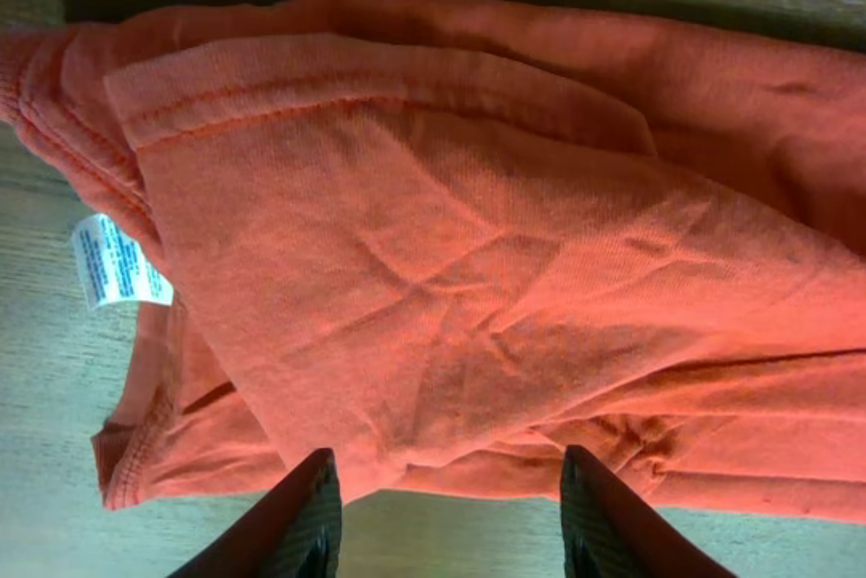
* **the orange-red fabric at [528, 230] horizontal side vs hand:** Right
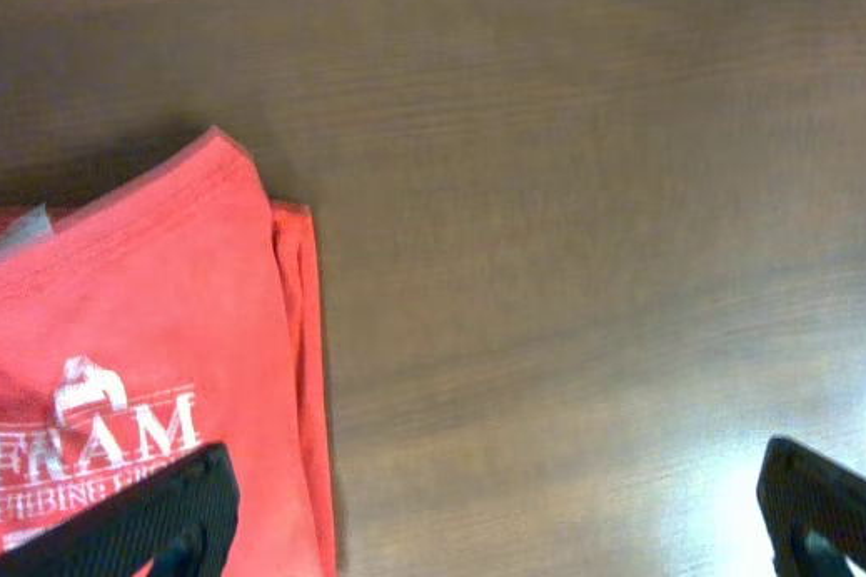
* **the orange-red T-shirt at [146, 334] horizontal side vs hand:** Left
